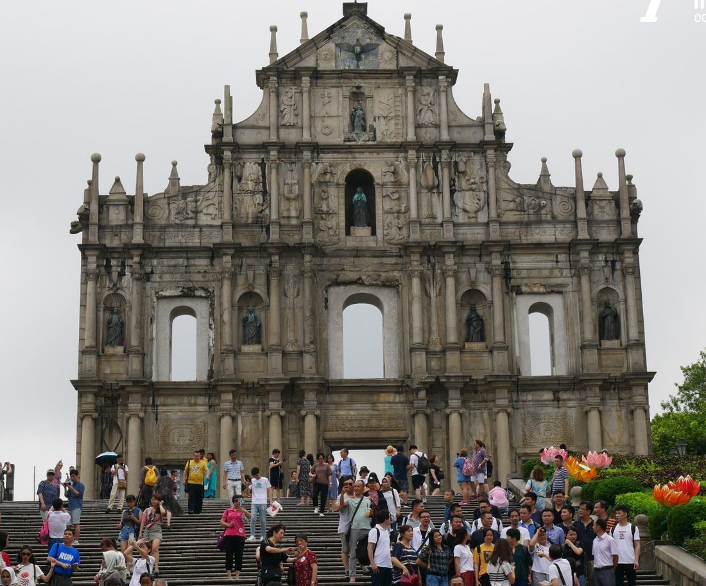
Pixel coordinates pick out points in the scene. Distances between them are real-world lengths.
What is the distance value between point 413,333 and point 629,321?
657 centimetres

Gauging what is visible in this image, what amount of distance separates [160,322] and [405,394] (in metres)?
7.72

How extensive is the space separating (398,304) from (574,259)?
5.58 metres

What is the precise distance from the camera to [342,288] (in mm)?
43472

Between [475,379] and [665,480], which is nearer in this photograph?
[665,480]

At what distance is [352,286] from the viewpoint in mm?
43472

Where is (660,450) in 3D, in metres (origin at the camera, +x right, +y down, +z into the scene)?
(14.47, 7.42, 66.87)

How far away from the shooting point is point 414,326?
140ft

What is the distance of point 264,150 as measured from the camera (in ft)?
145

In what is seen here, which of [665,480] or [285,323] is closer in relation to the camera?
[665,480]

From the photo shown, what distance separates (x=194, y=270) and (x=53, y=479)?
1568 cm

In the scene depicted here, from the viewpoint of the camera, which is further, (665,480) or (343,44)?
(343,44)

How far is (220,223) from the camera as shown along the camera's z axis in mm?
43803

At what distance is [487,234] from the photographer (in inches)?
1723

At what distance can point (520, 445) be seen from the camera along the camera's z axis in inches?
1656

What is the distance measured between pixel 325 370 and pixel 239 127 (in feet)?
26.9

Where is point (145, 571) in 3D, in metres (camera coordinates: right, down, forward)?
(-3.03, 4.06, 20.71)

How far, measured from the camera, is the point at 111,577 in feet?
58.3

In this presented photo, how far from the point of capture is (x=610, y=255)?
143 ft

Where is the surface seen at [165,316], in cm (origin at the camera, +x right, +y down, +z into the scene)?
(-567, 71, 4306)

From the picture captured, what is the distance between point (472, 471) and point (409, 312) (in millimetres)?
10506
